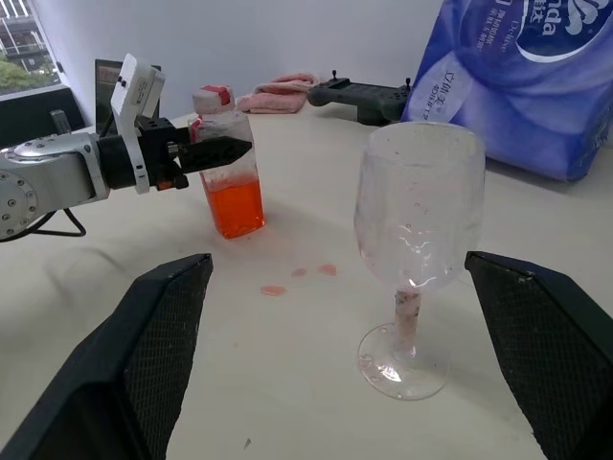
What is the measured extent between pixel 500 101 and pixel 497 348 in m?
0.504

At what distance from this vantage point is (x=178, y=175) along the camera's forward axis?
1.276 feet

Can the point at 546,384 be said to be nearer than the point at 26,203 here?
Yes

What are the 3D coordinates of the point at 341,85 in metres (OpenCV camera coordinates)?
(0.085, -0.298, 0.768)

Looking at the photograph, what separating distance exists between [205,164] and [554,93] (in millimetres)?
423

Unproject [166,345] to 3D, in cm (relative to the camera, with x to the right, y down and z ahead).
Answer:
(-2.5, 2.2, 7.2)

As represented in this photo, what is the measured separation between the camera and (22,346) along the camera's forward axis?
0.337m

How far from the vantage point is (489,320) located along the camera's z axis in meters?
0.092

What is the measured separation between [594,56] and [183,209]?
20.98 inches

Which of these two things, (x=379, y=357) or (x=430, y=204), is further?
(x=379, y=357)

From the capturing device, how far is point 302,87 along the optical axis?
0.871 m

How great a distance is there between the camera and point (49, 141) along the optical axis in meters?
0.351

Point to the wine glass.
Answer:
[414, 220]

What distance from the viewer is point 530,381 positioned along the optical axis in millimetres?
76

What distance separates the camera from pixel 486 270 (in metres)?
0.094

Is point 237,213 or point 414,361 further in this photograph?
point 237,213

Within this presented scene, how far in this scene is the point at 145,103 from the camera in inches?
13.93

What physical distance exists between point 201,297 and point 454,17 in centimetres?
60.8
